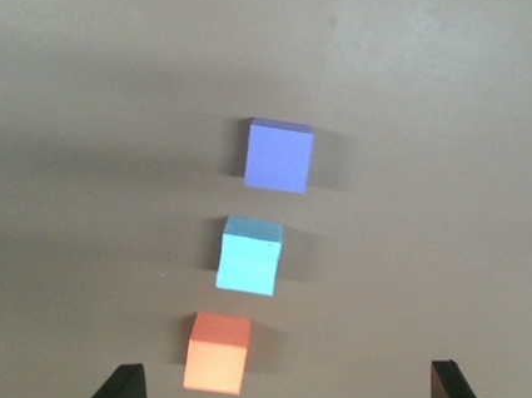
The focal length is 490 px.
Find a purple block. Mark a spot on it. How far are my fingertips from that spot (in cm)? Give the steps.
Where the fingertips would meet: pixel (289, 369), depth ≈ 16.4 cm
Purple block: pixel (281, 147), depth ≈ 45.9 cm
Ahead = object depth - fingertip depth = 45.9 - 16.4 = 29.5 cm
Right of the fingertips ≈ -2.7 cm
Down from the fingertips ≈ -10.4 cm
Total distance = √(ahead² + right² + down²) = √(29.5² + (-2.7)² + (-10.4)²) = 31.4 cm
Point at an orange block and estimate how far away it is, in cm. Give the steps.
Pixel: (219, 338)
Opposite edges: (211, 390), (222, 316)
Apparent span = √((222 - 211)² + (390 - 316)²) = 75 px
Actual span ≈ 8.1 cm
Distance from the camera = focal length × actual span / apparent span = 490 × 8.1 / 75 = 52.9 cm
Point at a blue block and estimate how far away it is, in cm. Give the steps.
Pixel: (252, 242)
Opposite edges: (244, 290), (255, 220)
Apparent span = √((255 - 244)² + (290 - 220)²) = 71 px
Actual span ≈ 7.6 cm
Distance from the camera = focal length × actual span / apparent span = 490 × 7.6 / 71 = 52.5 cm
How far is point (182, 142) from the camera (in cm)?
51.0
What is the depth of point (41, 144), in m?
0.502
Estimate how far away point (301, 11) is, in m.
0.478
